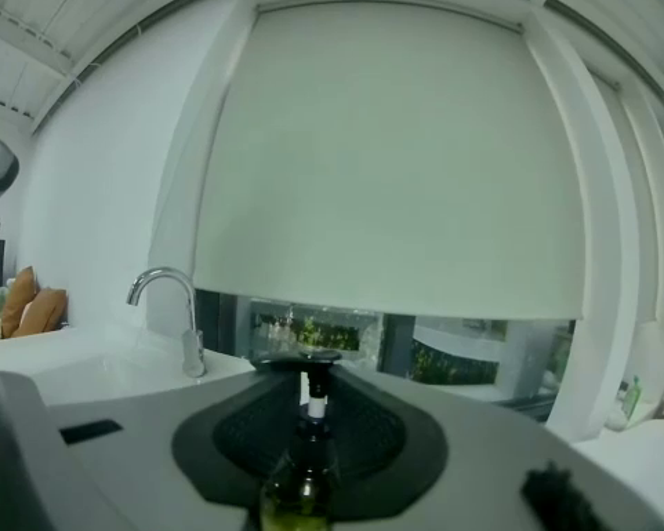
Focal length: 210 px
**Question:** Give me the range from the camera to the spot at pixel [508, 239]. Tell me briefly.
**Answer:** The spot at pixel [508, 239] lies at roughly 552 mm from the camera.

**Question:** Tell me the distance from the viewpoint to the spot at pixel [472, 231]. Tell me briefly.
**Answer:** The distance between the lens and the spot at pixel [472, 231] is 565 mm.

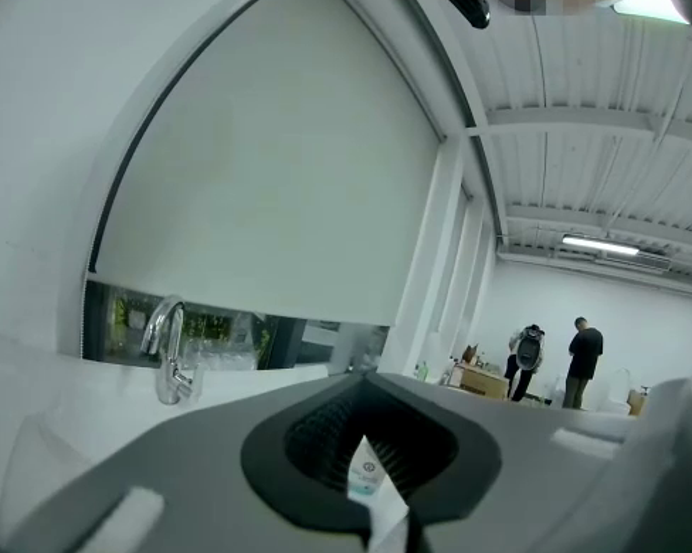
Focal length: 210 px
**Question:** Give me the range from the camera to the spot at pixel [311, 216]. Tell me briefly.
**Answer:** The spot at pixel [311, 216] lies at roughly 809 mm from the camera.

**Question:** Tell me the distance from the viewpoint to the spot at pixel [462, 158]. Tell me briefly.
**Answer:** The distance between the lens and the spot at pixel [462, 158] is 1523 mm.

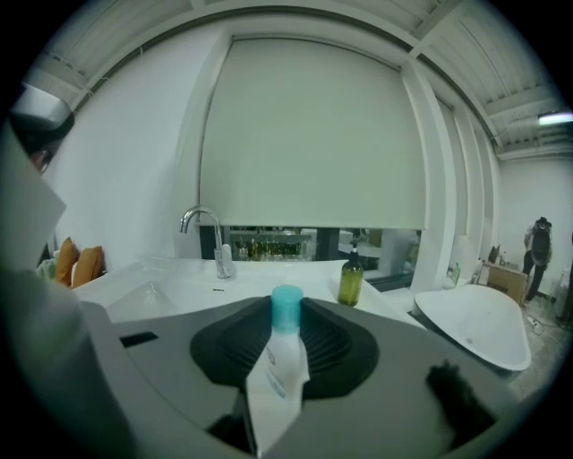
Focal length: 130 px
**Question:** Give me the range from the camera to the teal cap at [286, 309]. Tell me briefly.
**Answer:** The teal cap at [286, 309] lies at roughly 97 mm from the camera.

**Question:** Tell me the distance from the viewpoint to the spot at pixel [320, 134]. Tell me briefly.
**Answer:** The distance between the lens and the spot at pixel [320, 134] is 626 mm.

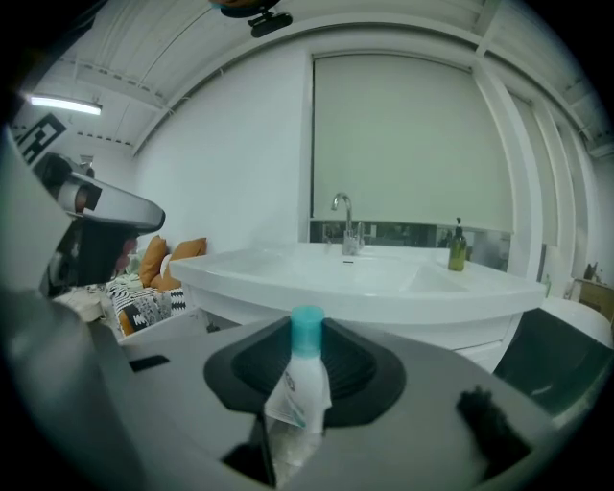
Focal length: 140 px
**Question:** Give me the range from the camera to the spot at pixel [404, 239]. Tell me briefly.
**Answer:** The spot at pixel [404, 239] lies at roughly 965 mm from the camera.

**Question:** Tell me the distance from the viewpoint to the spot at pixel [309, 354]. Tell me briefly.
**Answer:** The distance between the lens and the spot at pixel [309, 354] is 97 mm.

